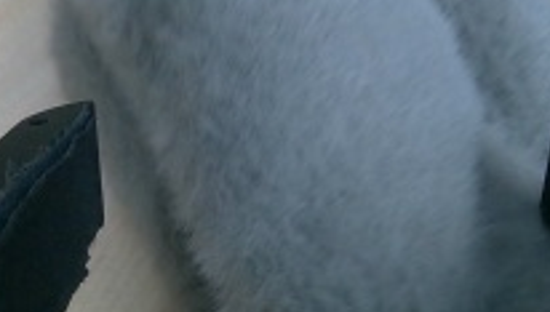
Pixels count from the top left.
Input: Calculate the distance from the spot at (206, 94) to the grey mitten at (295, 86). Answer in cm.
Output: 1.6
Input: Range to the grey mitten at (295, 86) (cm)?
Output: 10.0
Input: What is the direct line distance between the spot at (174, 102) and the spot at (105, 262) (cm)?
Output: 6.4
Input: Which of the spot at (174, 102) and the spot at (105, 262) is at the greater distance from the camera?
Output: spot at (105, 262)
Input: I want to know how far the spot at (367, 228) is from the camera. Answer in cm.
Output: 9.6
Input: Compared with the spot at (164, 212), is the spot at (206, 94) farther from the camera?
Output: no
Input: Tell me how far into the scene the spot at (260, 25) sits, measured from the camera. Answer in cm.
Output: 10.2
